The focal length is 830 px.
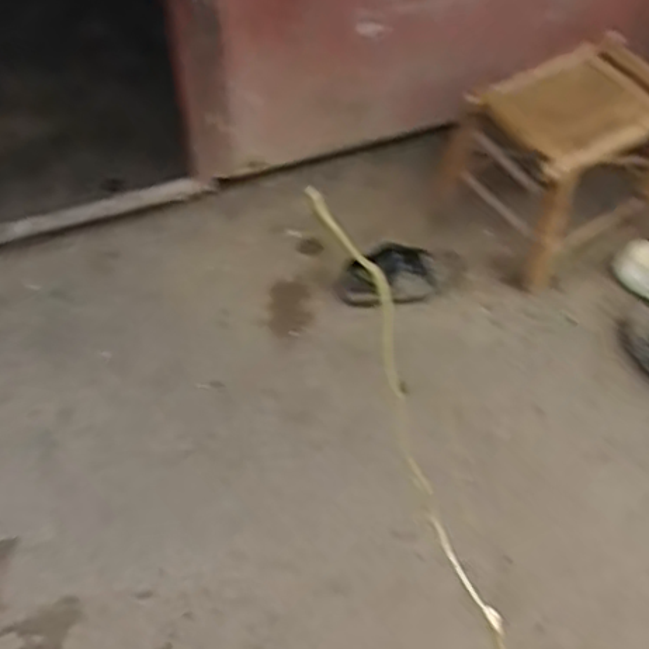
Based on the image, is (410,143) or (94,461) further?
(410,143)

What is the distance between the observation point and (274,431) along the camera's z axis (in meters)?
1.45

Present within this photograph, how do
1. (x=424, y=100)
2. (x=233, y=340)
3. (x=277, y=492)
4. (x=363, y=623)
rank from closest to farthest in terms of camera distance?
(x=363, y=623), (x=277, y=492), (x=233, y=340), (x=424, y=100)

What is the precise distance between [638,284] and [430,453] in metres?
0.52

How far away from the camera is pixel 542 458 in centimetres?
140.3

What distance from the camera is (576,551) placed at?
129.4cm

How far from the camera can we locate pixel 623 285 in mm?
1551

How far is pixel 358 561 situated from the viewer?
51.23 inches

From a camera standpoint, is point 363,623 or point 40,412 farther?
point 40,412

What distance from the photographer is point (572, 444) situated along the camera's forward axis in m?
1.41

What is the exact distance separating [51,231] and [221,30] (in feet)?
1.66

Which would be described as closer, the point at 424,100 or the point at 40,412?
the point at 40,412

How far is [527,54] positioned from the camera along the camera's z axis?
67.52 inches

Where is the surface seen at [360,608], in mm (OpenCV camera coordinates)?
(54, 432, 1254)

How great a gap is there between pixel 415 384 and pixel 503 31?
75.0cm

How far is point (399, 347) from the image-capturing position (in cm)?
150.1

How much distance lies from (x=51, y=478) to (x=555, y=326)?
92.5 cm

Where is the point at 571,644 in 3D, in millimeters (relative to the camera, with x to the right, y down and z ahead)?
(364, 471, 1215)

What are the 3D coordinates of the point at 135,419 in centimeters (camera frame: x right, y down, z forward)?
(-32.9, 16.5, 144.6)

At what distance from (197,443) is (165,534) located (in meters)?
0.19

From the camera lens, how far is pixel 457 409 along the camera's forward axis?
1452mm

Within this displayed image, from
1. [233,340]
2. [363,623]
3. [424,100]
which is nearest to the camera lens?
[363,623]

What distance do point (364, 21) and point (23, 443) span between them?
0.98 metres
